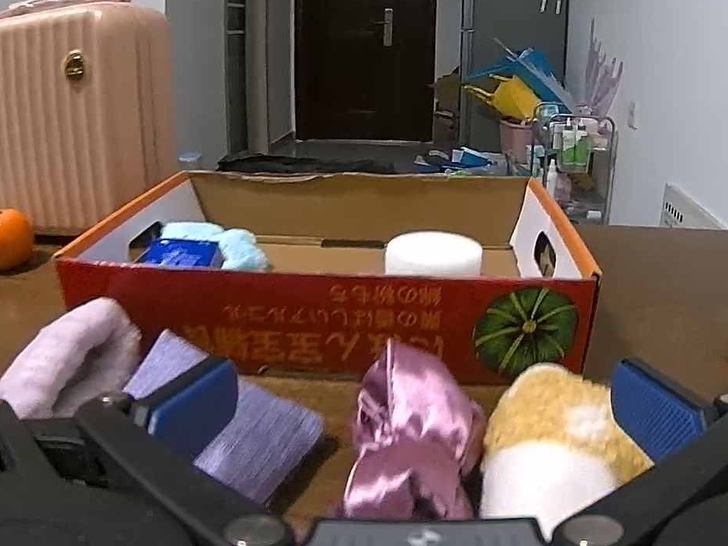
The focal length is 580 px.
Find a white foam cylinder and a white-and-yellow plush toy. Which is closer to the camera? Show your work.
White foam cylinder: at (431, 253), depth ≈ 35.0 cm
White-and-yellow plush toy: at (556, 445), depth ≈ 20.4 cm
Compare the depths: 20.4 < 35.0
Closer: white-and-yellow plush toy
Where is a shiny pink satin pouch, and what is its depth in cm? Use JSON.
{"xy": [422, 410], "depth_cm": 23.1}
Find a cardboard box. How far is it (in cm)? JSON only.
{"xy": [323, 312], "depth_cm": 31.1}
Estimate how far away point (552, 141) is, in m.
2.004
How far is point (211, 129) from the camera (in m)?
3.280
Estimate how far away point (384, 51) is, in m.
4.682
